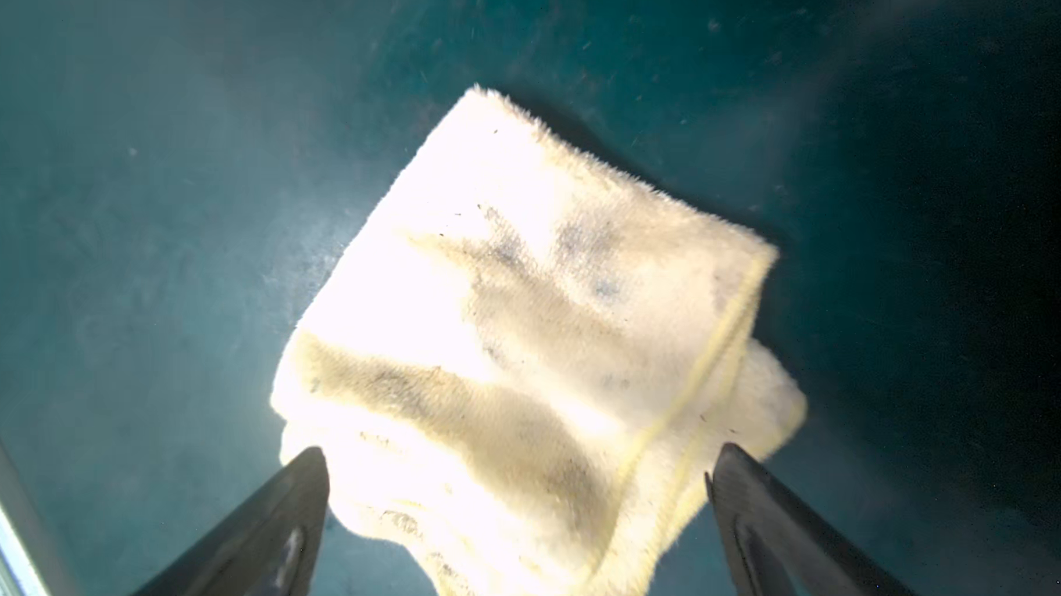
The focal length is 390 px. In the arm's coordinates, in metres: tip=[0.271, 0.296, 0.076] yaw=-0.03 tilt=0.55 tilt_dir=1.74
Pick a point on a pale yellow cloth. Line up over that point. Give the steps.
Pale yellow cloth: at (524, 329)
Going straight down, the gripper lands at: (528, 406)
Error right in the picture ≈ -0.002 m
Error up in the picture ≈ 0.027 m
Picture right, in the arm's axes = (cos(yaw), sin(yaw)) = (cos(-0.03), sin(-0.03)) = (1.000, -0.030)
Picture up, in the arm's axes = (-sin(yaw), cos(yaw)) = (0.030, 1.000)
Move = error right × picture right + error up × picture up = -0.002 × (1.000, -0.030) + 0.027 × (0.030, 1.000) = (-0.001, 0.027) m
Target = tip + move = (0.271, 0.296) + (-0.001, 0.027) = (0.270, 0.323) m
Length of the move = √((-0.001)² + 0.027²) = 0.027 m
Lined up to begin with (within 0.02 m)? 0.027 ≥ 0.02, so no
